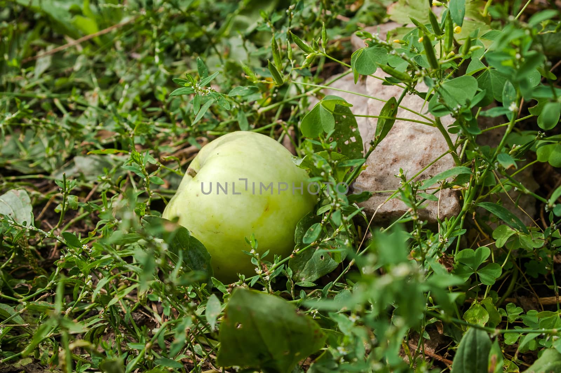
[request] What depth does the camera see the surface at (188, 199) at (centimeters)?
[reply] 27.0 centimeters
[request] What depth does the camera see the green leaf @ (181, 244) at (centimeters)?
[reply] 26.0 centimeters
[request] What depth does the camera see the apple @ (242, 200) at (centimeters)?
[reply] 26.4 centimeters
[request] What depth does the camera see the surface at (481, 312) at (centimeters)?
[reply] 24.5 centimeters
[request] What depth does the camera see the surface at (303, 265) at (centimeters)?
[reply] 26.5 centimeters
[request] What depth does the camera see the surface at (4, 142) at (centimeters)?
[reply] 37.8 centimeters
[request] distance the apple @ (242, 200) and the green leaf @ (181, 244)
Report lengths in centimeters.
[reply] 3.5 centimeters
